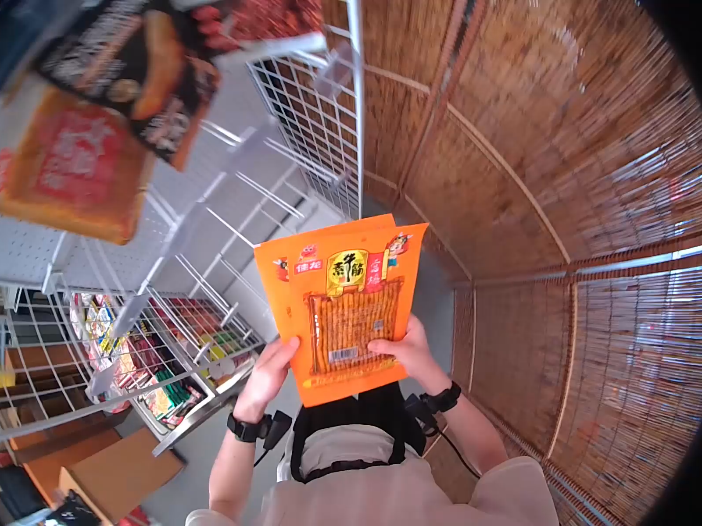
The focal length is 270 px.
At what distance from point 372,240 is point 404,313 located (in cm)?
14.0

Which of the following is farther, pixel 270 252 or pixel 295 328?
pixel 295 328

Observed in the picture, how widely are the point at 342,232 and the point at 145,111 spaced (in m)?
0.247

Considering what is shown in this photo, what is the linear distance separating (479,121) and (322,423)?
0.782m

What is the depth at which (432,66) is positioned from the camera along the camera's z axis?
443 mm

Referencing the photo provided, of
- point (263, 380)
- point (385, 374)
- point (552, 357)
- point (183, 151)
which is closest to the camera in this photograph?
point (183, 151)

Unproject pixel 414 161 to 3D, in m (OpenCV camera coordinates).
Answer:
(0.228, -0.348, 0.872)

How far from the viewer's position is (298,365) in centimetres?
35.4

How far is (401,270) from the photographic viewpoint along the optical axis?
35.5cm

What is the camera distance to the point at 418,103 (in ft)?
1.940

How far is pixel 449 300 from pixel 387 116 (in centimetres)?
118.6

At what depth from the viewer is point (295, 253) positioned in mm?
282

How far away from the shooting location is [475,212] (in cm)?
77.5

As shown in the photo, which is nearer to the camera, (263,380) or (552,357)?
(263,380)

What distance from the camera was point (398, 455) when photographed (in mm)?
397

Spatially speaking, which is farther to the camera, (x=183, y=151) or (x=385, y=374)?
(x=385, y=374)

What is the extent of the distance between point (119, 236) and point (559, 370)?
0.918m

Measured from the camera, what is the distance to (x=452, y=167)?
2.297ft

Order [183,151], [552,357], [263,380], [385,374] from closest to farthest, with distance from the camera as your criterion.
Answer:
[183,151] < [263,380] < [385,374] < [552,357]

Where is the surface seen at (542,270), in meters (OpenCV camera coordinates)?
(0.520, 0.020, 0.594)

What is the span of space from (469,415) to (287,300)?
1.164 ft

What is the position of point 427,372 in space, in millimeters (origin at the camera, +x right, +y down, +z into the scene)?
(124, 170, 389)

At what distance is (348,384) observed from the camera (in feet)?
1.291
